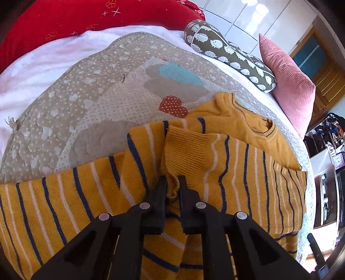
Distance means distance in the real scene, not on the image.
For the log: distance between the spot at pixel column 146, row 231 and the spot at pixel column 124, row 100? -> 6.0 in
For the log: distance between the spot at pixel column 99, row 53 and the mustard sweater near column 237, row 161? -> 12.0 in
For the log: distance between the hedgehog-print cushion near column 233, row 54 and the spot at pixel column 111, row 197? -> 19.4 in
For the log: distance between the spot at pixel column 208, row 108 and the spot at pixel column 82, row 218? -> 8.4 in
